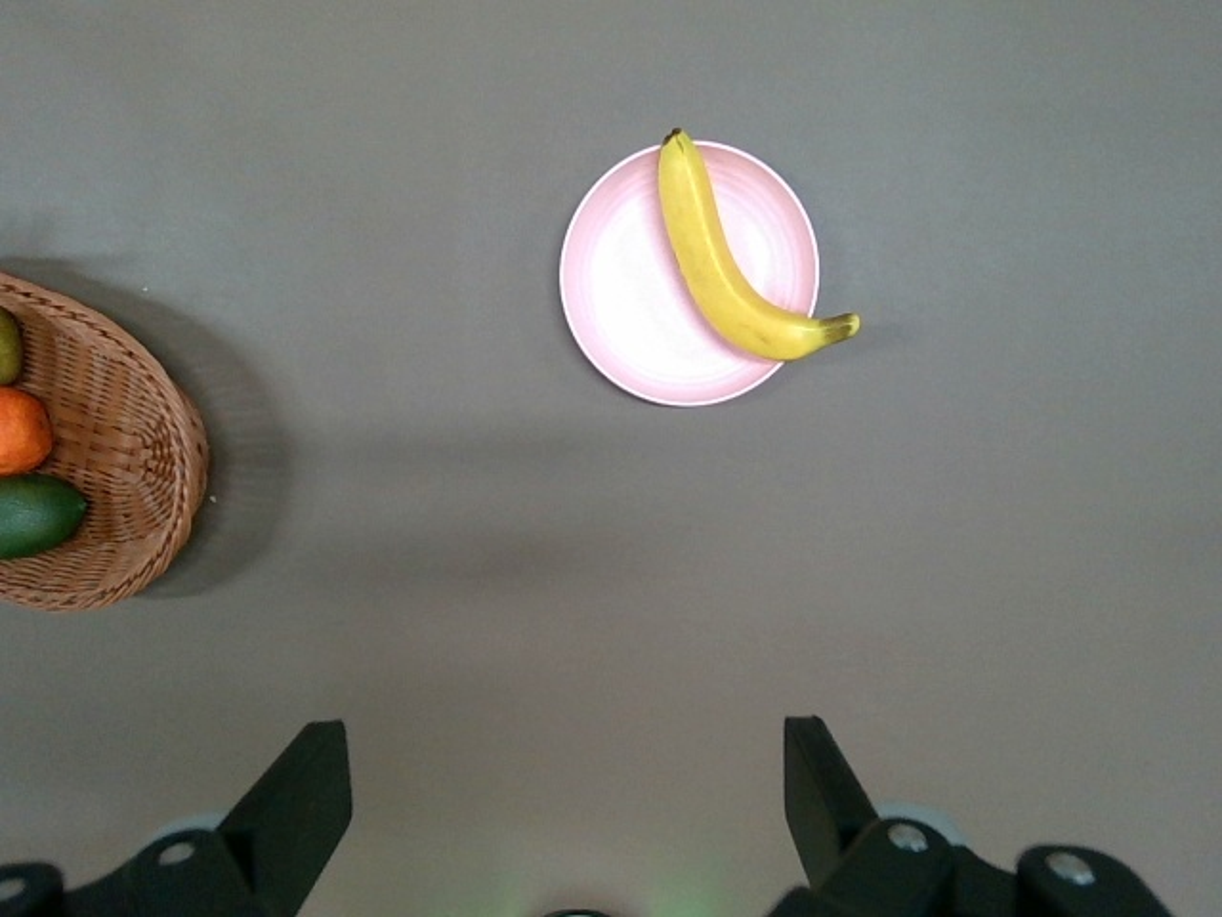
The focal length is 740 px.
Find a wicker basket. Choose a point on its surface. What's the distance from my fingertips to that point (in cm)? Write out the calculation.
Where the fingertips would meet: pixel (566, 730), depth ≈ 16.4 cm
Wicker basket: pixel (128, 449), depth ≈ 59.0 cm
Forward = object depth − fingertip depth = 59.0 − 16.4 = 42.6 cm
Right of the fingertips ≈ -38.2 cm
Down from the fingertips ≈ -6.9 cm
Distance = √(forward² + right² + down²) = √(42.6² + (-38.2)² + (-6.9)²) = 57.6 cm
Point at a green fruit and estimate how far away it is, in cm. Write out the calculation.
Pixel: (41, 505)
Opposite edges: (43, 474), (43, 551)
Size in the image = 551 − 474 = 77 px
Real size ≈ 5.9 cm
Distance from the camera = focal length × real size ÷ size in the image = 740 × 5.9 ÷ 77 = 56.7 cm
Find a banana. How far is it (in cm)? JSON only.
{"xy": [757, 325], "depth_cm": 53.8}
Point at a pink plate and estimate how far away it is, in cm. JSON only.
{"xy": [638, 325], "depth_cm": 57.8}
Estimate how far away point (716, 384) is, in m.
0.579
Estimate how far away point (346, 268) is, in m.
0.586
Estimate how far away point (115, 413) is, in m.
0.585
